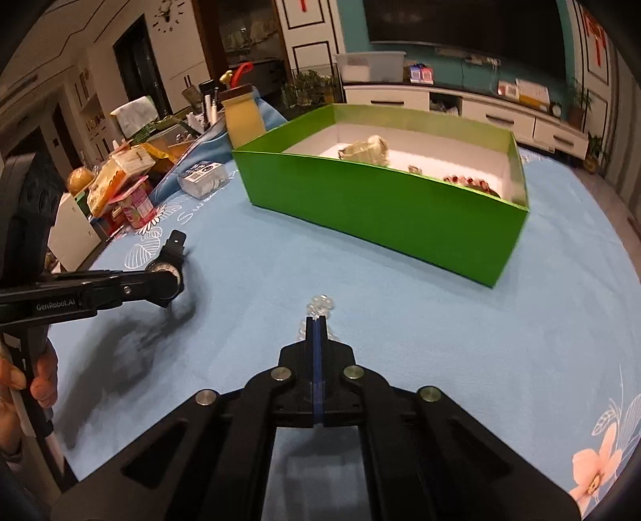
The depth at pixel (430, 235) is 16 cm.
A string stretched from pixel (412, 274) to pixel (200, 158) would measure 39 cm.
The distance between the lens and pixel (336, 424) is 7 cm.
The photo places pixel (232, 169) at a depth of 39 cm.
From the viewpoint of this photo, pixel (523, 270) is 16 cm away.
Pixel (200, 158) has a depth from the camera of 37 cm.
Between pixel (523, 197) and pixel (412, 274), the more distant from the lens is pixel (412, 274).
